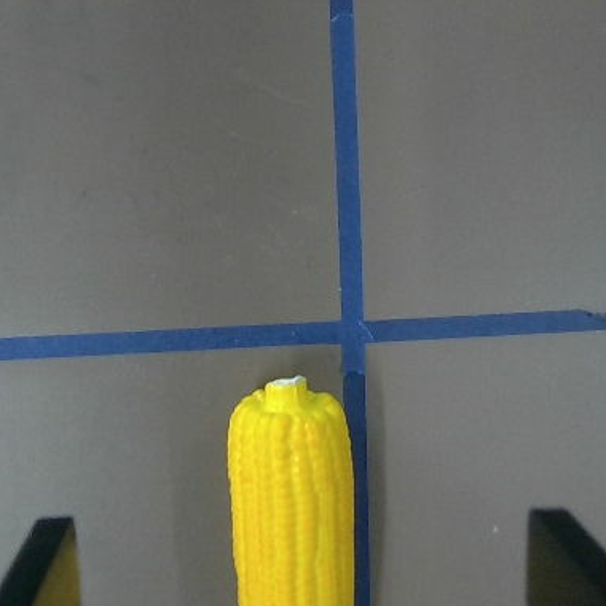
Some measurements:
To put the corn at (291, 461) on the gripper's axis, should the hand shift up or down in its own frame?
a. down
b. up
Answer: a
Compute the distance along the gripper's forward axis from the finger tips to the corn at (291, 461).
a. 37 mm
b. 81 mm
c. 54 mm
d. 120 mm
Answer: d
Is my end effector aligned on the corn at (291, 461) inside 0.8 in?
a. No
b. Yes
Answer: a
